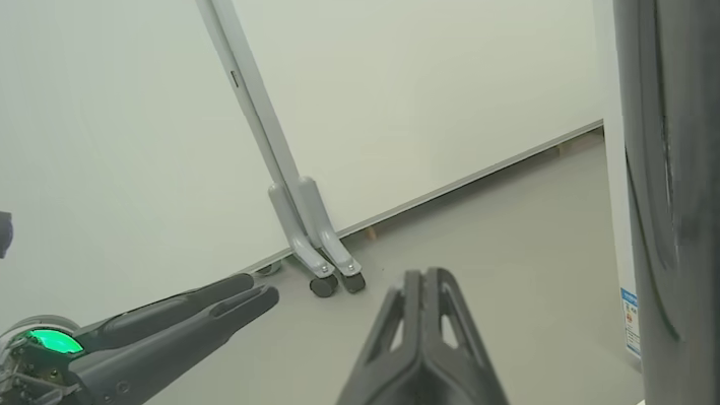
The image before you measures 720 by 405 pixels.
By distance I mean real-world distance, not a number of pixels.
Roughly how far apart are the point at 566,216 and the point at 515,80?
0.396 meters

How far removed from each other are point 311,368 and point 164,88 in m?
0.632

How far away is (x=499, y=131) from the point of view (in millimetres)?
1325

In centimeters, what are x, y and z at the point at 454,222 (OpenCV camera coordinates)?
(24.3, 5.4, 127.6)

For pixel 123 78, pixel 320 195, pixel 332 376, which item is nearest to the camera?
pixel 332 376

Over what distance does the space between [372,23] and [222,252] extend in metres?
0.626

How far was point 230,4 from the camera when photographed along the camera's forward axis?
1062mm

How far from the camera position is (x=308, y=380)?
894mm

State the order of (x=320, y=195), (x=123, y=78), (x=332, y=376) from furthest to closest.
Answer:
(x=320, y=195)
(x=123, y=78)
(x=332, y=376)

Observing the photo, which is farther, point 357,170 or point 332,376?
point 357,170

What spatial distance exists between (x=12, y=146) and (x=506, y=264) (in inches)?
38.88

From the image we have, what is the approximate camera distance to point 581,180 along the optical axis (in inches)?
50.40

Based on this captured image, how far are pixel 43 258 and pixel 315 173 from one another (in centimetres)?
56.9

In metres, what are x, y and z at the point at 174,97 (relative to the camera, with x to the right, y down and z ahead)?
(-0.377, -0.212, 1.083)

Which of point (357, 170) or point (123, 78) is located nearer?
point (123, 78)

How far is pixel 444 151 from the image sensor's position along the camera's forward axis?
1.302m

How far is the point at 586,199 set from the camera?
1.179 m

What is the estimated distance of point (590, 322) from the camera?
79.5 centimetres

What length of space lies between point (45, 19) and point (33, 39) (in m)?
0.042

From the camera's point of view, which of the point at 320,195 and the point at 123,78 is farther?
the point at 320,195

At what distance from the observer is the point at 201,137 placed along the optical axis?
1122 mm

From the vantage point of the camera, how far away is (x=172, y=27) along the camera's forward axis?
104.6cm

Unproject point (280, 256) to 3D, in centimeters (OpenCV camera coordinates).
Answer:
(-19.3, 13.4, 126.3)
